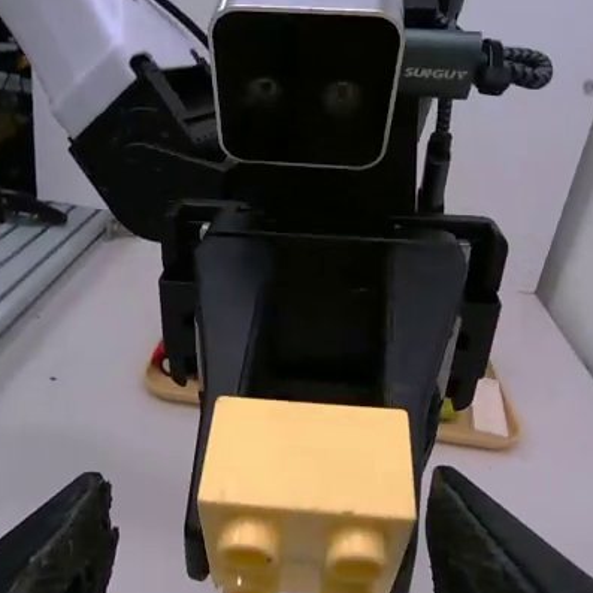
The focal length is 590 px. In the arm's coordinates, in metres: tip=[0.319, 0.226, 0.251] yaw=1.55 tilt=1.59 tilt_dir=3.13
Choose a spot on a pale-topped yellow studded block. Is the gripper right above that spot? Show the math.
Pale-topped yellow studded block: at (305, 490)
Spot straight below the gripper: (270, 502)
Error right in the image ≈ 0.004 m
Error up in the image ≈ -0.005 m (measured in the arm's xy plane; from this camera angle, the point appears above the landing spot)
Image right, in the arm's axes = (cos(yaw), sin(yaw)) = (cos(1.55), sin(1.55)) = (0.021, 1.000)
Image up, in the arm's axes = (-sin(yaw), cos(yaw)) = (-1.000, 0.021)
Move = error right × image right + error up × image up = 0.004 × (0.021, 1.000) + (-0.005) × (-1.000, 0.021) = (0.005, 0.004) m
Goal = tip + move = (0.319, 0.226) + (0.005, 0.004) = (0.324, 0.230) m
Distance to move = √(0.005² + 0.004²) = 0.006 m
Lined up (within 0.02 m)? 0.006 < 0.02, so yes
